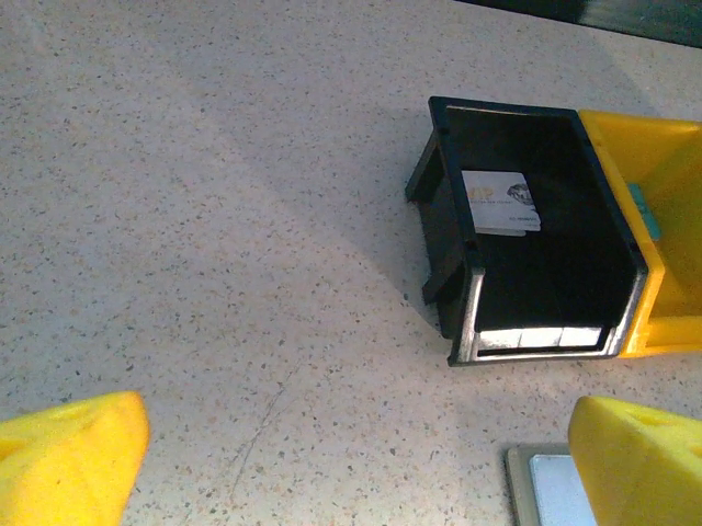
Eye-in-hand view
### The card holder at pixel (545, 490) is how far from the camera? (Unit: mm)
Approx. 261 mm

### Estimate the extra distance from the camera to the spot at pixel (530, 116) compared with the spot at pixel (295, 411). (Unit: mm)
Approx. 57 mm

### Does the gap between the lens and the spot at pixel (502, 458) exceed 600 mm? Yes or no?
No

